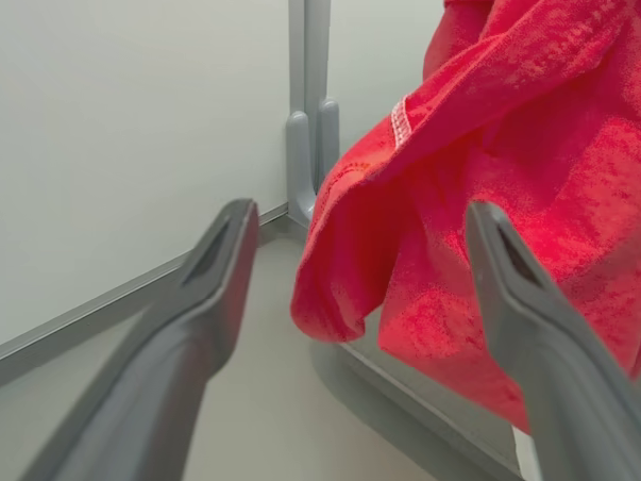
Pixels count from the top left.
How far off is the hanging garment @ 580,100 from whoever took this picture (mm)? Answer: 155 millimeters
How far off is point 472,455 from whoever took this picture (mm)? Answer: 534 millimeters
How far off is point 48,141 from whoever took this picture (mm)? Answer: 549 millimeters
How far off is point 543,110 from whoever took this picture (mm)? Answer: 159 millimeters
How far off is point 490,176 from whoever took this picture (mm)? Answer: 166 millimeters
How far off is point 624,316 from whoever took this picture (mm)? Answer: 165 millimeters
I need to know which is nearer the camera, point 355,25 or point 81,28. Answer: point 81,28
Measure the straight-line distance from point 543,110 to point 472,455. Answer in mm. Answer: 462 millimeters
